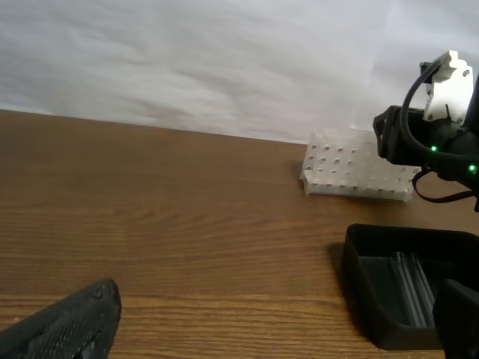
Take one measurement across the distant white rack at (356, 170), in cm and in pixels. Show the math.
Real span ≈ 10.6 cm
Opposite edges: (358, 196), (362, 130)
Span in pixels = √((362 − 358)² + (196 − 130)²) = 66 px
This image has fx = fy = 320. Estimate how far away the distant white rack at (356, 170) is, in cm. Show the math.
Distance = focal length × real span ÷ span in pixels = 320 × 10.6 ÷ 66 = 51.4 cm
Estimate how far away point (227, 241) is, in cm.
37.8
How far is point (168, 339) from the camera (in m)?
0.27
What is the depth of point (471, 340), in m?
0.07
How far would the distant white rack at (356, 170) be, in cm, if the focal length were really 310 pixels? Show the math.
Distance = focal length × real span ÷ span in pixels = 310 × 10.6 ÷ 66 = 49.8 cm
